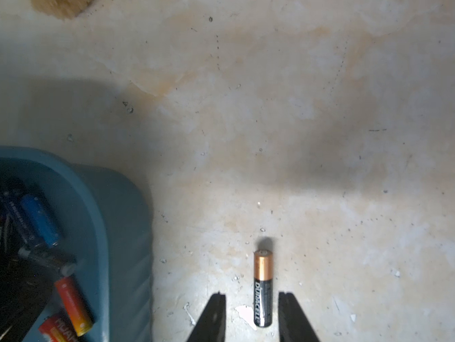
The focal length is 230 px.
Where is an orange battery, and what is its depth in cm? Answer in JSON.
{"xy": [66, 286], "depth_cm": 17.3}
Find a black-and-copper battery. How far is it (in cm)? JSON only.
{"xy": [263, 256], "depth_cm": 16.0}
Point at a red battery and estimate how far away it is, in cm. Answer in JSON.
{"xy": [57, 331], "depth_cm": 17.3}
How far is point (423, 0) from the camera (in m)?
0.157
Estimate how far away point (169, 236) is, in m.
0.177
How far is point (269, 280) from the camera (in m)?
0.159
